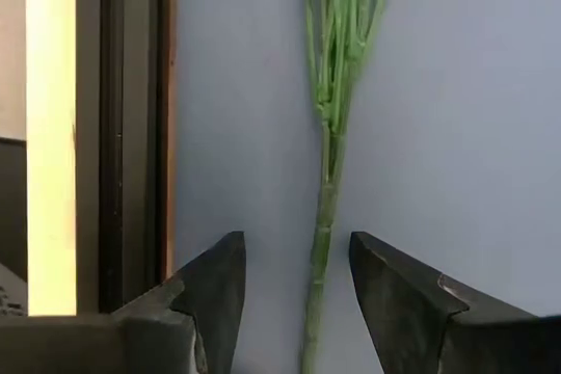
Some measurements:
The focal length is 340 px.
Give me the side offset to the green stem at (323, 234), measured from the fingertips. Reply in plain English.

Taken left-right from the claw, the green stem at (323, 234) is located 8 millimetres to the right.

